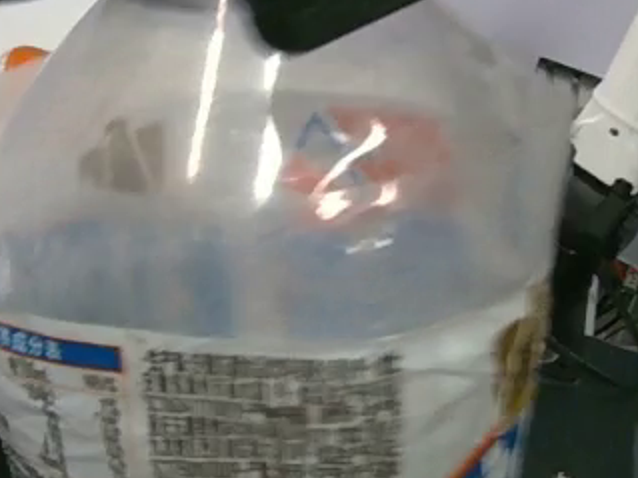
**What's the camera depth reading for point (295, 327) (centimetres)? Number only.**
7.3

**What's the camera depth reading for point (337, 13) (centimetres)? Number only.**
6.7

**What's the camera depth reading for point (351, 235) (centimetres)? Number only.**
7.2

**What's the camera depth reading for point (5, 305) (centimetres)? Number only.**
7.8

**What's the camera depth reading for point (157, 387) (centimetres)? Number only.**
7.6

